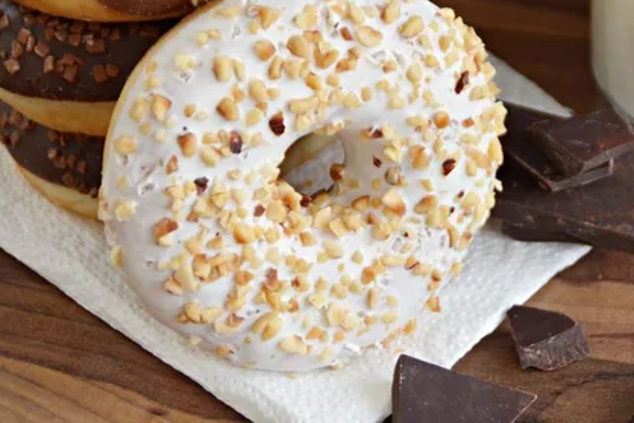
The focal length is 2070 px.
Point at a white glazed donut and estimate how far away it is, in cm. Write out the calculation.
Pixel: (237, 149)
Edges: (149, 310), (461, 21)
Span in pixels = √((461 − 149)² + (310 − 21)²) = 425 px
Actual span ≈ 8.8 cm
Depth = focal length × actual span / span in pixels = 2070 × 8.8 / 425 = 42.9 cm
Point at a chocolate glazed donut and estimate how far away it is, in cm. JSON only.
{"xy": [53, 159], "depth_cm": 45.9}
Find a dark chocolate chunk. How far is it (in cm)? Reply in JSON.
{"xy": [584, 208], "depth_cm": 45.9}
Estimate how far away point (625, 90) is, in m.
0.487
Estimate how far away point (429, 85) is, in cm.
43.4
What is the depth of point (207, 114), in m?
0.413
